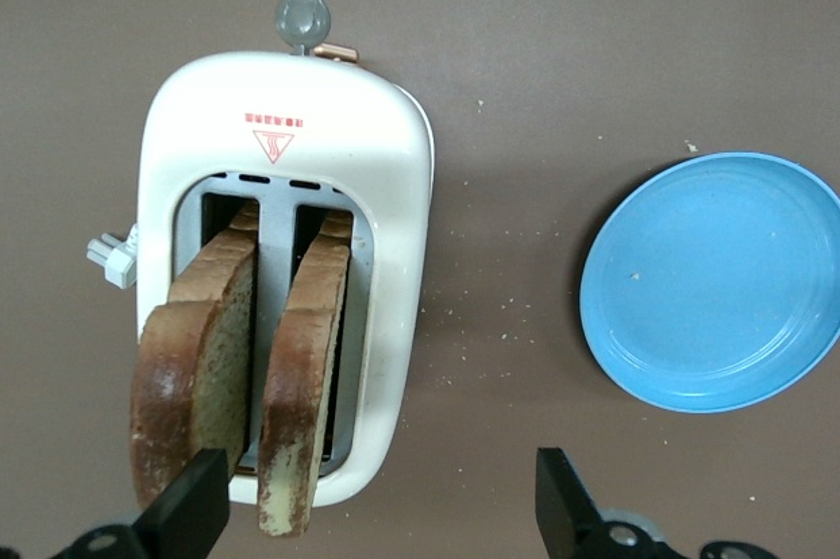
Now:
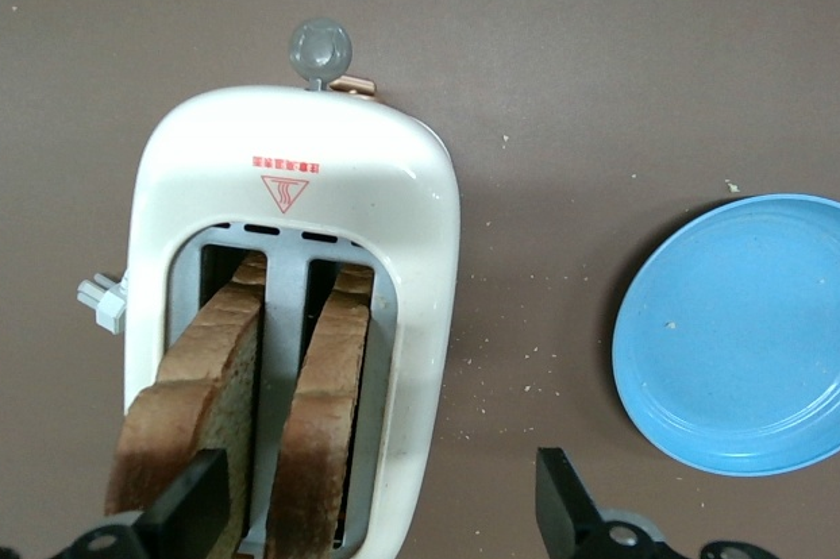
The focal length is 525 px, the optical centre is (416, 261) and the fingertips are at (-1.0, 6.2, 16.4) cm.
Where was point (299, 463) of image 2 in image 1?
[287, 360]
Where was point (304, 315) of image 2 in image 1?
[293, 255]
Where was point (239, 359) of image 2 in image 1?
[237, 290]
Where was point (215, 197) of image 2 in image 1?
[213, 150]
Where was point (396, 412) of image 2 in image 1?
[375, 338]
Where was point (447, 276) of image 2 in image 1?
[419, 217]
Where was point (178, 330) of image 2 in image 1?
[184, 265]
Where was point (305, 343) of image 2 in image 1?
[293, 276]
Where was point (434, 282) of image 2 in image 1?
[406, 223]
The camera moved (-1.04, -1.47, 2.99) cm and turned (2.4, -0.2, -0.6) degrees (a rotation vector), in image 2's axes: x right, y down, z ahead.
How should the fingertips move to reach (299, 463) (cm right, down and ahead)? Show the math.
In image 1: (287, 360)
Lens distortion: small
With the camera's turn undone = (287, 360) rotated by (-2.4, 0.2, 0.6) degrees = (287, 382)
Disparity in y = 382 - 463 = -81 px
Pixels from centre = 382 - 261 = 121 px
Depth = (focal length × move down - pixels from centre × move ahead) / disparity = (525 × (-1.47) - 121 × 2.99) / (-81) = (-771.75 - 361.79) / (-81) = -1133.54 / (-81) = 14.0 cm
Right of the camera = (x - centre x) × depth / focal length = (299 - 416) × 14.0 / 525 = -3.1 cm
Down from the camera = (y - centre y) × depth / focal length = (463 - 261) × 14.0 / 525 = 5.4 cm
From the fingertips = (right, down, depth) - fingertips = (-3.1, 5.4, 14.0) - (-1.0, 6.2, 16.4) = (-2.1, -0.8, -2.4) cm
If I closed now, would that point be between the fingertips? maybe
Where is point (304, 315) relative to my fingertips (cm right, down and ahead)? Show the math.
In image 1: (293, 255)
Lens distortion: small
With the camera's turn undone = (293, 255) rotated by (-2.4, 0.2, 0.6) degrees = (295, 276)
Disparity in y = 276 - 315 = -39 px
Pixels from centre = 276 - 261 = 15 px
Depth = (focal length × move down - pixels from centre × move ahead) / disparity = (525 × (-1.47) - 15 × 2.99) / (-39) = (-771.75 - 44.85) / (-39) = -816.6 / (-39) = 20.9 cm
Right of the camera = (x - centre x) × depth / focal length = (304 - 416) × 20.9 / 525 = -4.5 cm
Down from the camera = (y - centre y) × depth / focal length = (315 - 261) × 20.9 / 525 = 2.1 cm
From the fingertips = (right, down, depth) - fingertips = (-4.5, 2.1, 20.9) - (-1.0, 6.2, 16.4) = (-3.5, -4.1, 4.5) cm
If I closed now, would that point be between the fingertips? no
